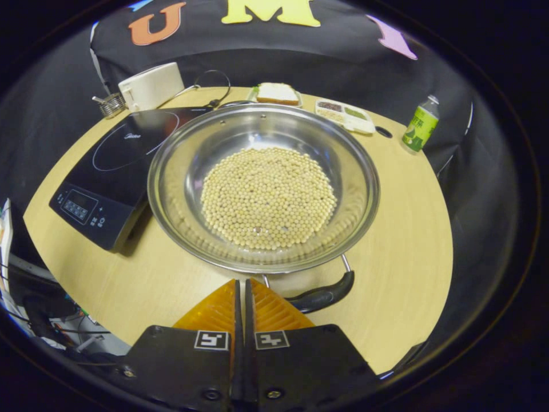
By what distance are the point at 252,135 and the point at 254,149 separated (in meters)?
0.029

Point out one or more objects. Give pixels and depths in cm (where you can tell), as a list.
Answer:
- black induction cooktop (112, 166): 20.5 cm
- green bottle (418, 124)
- wide steel pot (193, 143): 23.7 cm
- sandwich plate (253, 97)
- divided dish (344, 111): 42.6 cm
- white toaster (150, 86): 33.3 cm

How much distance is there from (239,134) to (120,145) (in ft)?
0.750

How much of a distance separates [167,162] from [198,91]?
1.729 feet

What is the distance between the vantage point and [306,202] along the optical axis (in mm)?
243

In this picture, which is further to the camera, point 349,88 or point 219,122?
point 349,88

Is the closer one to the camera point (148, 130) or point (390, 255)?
point (390, 255)

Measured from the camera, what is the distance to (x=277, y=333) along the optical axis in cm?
6.4

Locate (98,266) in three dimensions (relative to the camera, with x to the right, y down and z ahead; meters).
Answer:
(-0.253, 0.104, 0.160)

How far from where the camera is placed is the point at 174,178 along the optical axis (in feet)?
0.681

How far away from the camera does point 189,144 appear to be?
0.232 m

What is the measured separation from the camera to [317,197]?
0.247 metres

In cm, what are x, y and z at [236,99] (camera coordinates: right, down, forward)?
(-9.6, -36.2, 45.6)

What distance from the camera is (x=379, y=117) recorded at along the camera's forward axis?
47.6 centimetres

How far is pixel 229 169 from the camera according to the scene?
0.265 meters

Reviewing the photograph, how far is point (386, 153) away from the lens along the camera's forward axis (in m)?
0.357

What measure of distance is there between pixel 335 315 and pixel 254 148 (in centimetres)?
29.5

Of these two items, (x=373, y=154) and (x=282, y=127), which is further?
(x=373, y=154)
